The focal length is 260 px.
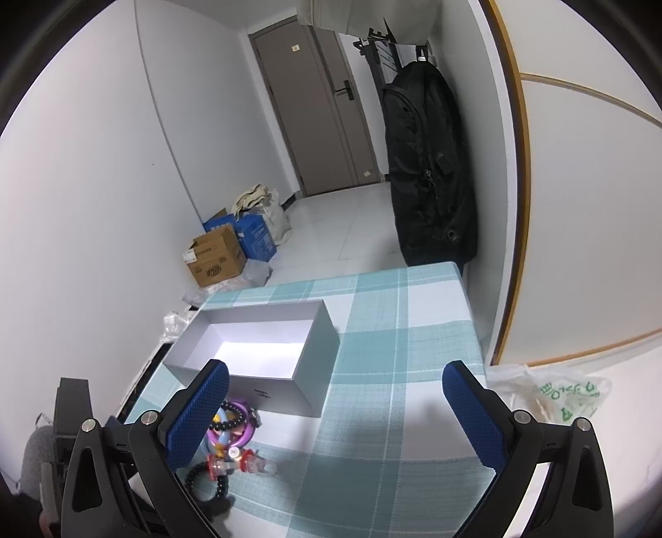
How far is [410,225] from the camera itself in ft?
1.586

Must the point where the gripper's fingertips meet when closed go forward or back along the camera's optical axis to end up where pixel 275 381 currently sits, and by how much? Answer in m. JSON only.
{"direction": "forward", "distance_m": 0.054}

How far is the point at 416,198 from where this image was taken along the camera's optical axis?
0.428 meters

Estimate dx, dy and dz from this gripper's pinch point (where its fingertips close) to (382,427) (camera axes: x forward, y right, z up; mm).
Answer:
(57, 37, -79)

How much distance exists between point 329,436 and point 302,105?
2602 millimetres

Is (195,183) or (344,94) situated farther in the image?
(344,94)

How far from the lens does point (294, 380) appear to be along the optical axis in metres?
0.178

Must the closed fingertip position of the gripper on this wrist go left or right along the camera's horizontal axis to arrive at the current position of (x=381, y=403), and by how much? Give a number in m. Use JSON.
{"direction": "right", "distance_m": 0.038}

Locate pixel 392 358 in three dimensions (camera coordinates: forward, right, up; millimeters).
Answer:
(244, 55, -71)

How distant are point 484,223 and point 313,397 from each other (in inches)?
15.79

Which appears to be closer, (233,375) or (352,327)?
(233,375)

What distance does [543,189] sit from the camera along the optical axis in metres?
0.233

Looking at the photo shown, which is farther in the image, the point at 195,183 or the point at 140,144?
the point at 195,183

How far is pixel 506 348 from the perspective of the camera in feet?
1.362

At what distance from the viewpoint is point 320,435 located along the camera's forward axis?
195 millimetres

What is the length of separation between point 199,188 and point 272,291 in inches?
50.68

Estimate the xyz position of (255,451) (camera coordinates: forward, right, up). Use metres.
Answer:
(0.192, -0.075, -0.151)

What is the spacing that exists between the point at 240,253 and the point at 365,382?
1179 mm

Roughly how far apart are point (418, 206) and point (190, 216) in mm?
1290

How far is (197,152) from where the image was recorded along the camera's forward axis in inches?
49.35

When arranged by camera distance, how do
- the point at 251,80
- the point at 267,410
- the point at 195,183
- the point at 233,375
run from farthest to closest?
the point at 251,80 > the point at 195,183 > the point at 267,410 > the point at 233,375

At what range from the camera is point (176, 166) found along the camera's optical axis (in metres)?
1.108

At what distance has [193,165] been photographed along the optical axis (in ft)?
4.046

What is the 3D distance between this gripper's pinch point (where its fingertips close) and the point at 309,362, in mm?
85

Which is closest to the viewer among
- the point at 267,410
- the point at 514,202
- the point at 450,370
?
the point at 450,370

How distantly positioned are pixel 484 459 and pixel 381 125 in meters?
2.486

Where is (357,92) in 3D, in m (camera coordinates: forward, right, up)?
(1.816, 0.188, 1.761)
